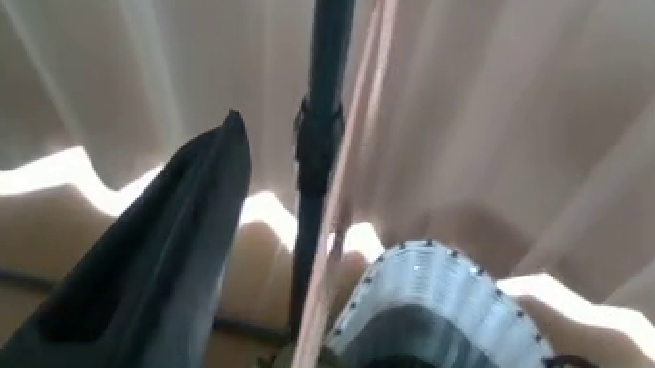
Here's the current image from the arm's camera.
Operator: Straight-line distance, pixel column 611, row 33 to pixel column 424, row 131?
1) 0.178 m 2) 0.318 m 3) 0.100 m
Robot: 2
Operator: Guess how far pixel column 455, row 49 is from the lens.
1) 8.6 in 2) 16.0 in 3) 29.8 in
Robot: 3
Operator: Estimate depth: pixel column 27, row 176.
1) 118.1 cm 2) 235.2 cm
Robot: 1
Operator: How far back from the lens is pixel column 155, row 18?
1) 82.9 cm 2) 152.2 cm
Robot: 1
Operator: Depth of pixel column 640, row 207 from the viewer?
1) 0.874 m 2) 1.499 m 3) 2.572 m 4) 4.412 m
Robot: 1
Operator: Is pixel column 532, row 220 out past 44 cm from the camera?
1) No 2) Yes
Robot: 2
